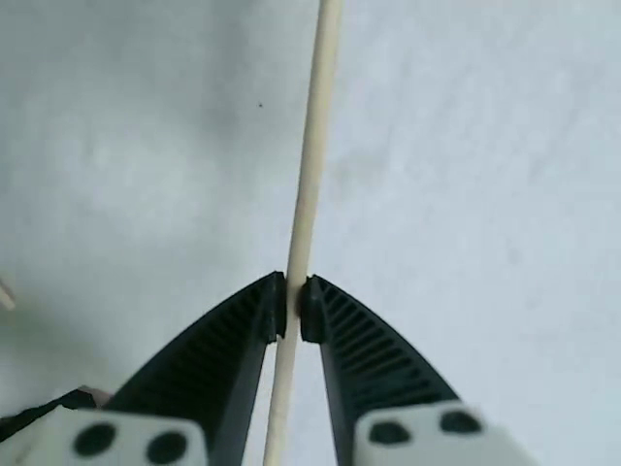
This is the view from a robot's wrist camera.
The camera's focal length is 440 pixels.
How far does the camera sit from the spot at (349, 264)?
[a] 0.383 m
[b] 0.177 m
b
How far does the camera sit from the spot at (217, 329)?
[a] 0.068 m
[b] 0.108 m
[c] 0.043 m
b
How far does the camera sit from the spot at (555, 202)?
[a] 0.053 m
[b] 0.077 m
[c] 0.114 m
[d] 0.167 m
d
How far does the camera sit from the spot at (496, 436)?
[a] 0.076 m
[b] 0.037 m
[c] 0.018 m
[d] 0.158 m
a
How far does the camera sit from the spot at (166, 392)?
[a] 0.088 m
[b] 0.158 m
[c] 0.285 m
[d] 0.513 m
a
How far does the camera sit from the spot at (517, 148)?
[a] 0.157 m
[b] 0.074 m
a
